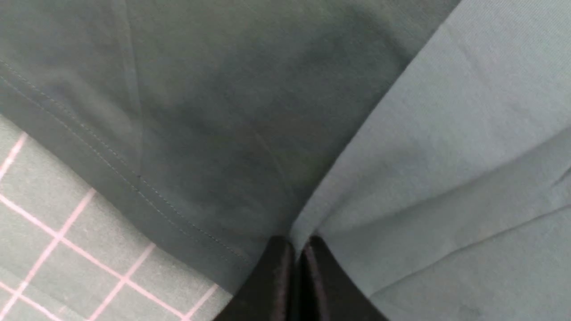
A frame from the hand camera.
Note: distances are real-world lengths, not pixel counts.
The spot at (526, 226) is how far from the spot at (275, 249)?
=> 12.7cm
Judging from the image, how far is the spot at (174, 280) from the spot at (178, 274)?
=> 0.4cm
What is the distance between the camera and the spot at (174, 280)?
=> 21.1cm
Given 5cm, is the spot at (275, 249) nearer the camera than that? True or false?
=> false
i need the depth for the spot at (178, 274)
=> 20.9cm
